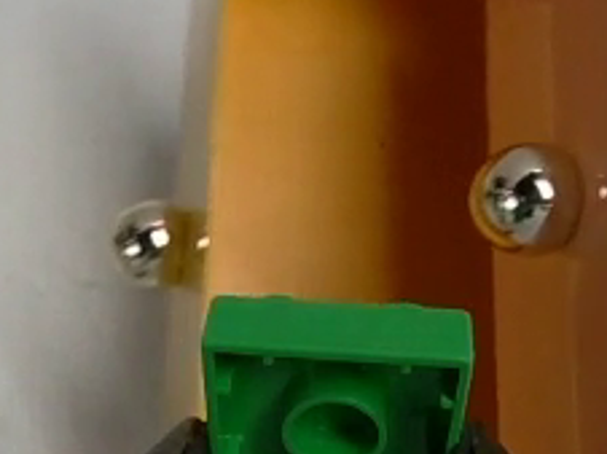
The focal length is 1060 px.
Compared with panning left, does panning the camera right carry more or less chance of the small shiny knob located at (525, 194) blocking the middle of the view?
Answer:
more
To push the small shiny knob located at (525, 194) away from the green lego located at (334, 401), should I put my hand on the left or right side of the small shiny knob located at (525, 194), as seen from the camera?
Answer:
left
